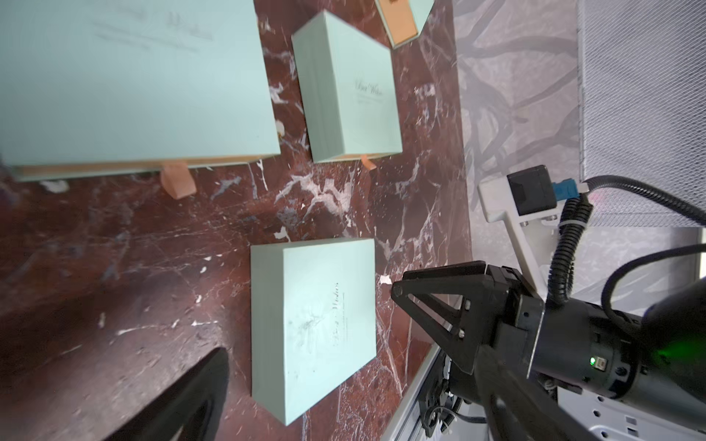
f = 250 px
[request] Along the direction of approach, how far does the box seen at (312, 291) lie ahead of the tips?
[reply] 0.06 m.
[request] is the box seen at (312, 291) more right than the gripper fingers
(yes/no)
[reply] No.
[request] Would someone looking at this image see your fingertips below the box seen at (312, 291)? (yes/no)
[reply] Yes.
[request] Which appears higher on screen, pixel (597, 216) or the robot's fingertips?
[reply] Pixel (597, 216).
